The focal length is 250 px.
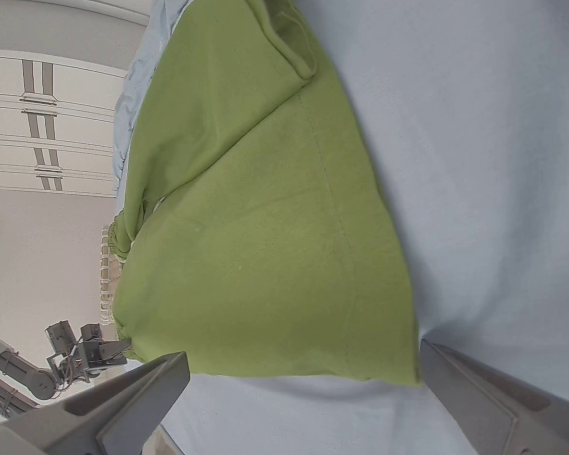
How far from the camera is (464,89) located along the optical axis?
0.064 m

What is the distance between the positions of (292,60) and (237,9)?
0.041 m

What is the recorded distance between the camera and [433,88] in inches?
2.84

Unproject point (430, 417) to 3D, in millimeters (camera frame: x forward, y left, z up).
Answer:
(65, -51, -67)

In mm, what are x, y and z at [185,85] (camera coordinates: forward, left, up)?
(154, 69, 99)

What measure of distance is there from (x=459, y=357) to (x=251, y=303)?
10.2 cm

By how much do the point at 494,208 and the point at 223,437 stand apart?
0.862 feet

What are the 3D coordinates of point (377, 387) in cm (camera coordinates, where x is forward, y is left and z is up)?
(8.2, -3.6, -6.3)

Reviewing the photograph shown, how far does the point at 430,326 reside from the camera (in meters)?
0.071

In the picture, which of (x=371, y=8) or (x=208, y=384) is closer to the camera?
(x=371, y=8)

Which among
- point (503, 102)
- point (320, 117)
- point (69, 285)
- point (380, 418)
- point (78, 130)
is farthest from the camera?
point (69, 285)

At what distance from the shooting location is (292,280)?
11.4cm

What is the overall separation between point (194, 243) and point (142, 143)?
10.4cm

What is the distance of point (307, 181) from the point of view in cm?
11.1

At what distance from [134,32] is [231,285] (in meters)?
1.852

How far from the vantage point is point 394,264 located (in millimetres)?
82

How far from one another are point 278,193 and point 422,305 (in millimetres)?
82

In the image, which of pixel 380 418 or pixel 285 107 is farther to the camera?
pixel 285 107

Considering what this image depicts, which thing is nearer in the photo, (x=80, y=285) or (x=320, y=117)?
(x=320, y=117)

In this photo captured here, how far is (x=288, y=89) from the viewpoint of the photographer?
11.2 centimetres

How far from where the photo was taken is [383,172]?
87 millimetres

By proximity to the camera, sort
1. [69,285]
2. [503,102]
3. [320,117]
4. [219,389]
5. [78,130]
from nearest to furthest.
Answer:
[503,102]
[320,117]
[219,389]
[78,130]
[69,285]

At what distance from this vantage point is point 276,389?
0.415 ft
